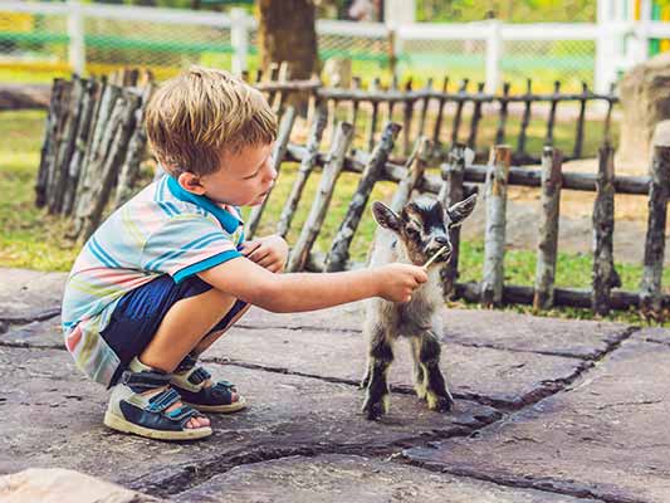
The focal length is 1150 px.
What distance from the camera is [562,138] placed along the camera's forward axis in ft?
46.0

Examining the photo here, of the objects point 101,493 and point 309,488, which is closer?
point 101,493

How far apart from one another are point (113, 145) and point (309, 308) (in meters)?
4.00

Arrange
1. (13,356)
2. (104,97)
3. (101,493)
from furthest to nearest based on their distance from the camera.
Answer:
(104,97), (13,356), (101,493)

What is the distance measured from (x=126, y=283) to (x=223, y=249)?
1.05 ft

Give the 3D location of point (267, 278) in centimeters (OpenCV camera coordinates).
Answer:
(-17, 7, 295)

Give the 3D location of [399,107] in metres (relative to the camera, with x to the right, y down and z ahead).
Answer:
(0.92, -2.06, 16.48)

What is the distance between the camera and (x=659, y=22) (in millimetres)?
18648

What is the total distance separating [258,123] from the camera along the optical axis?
2.96 meters

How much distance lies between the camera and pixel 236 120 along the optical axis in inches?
115

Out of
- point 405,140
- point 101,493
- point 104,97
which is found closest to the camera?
point 101,493

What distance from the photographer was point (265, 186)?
3099 mm

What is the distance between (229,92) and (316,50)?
34.2 ft

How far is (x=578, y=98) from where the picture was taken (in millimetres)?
10710

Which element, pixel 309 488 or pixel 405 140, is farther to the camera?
pixel 405 140

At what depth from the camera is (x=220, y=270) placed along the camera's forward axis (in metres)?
2.93

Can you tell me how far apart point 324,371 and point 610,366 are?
1.03 m

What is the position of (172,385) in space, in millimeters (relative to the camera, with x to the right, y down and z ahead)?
(-474, 392, 3361)

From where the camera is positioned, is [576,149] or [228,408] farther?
[576,149]

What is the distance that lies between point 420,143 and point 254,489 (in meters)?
2.92

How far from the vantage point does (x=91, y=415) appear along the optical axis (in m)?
3.32

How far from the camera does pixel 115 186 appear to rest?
25.3ft

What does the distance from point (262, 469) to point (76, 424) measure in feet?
2.18
